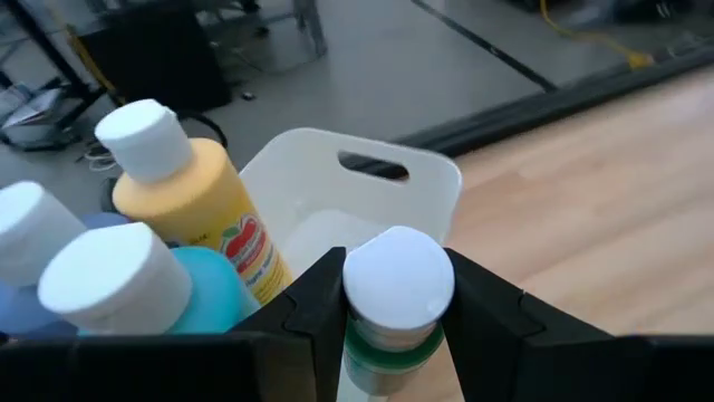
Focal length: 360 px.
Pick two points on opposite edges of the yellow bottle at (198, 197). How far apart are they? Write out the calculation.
Actual size ≈ 10.4 cm
Opposite edges: (96, 127), (279, 254)
Apparent size = √((279 − 96)² + (254 − 127)²) = 223 px
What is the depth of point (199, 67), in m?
2.035
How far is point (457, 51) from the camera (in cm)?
216.1
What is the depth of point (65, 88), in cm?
226.5
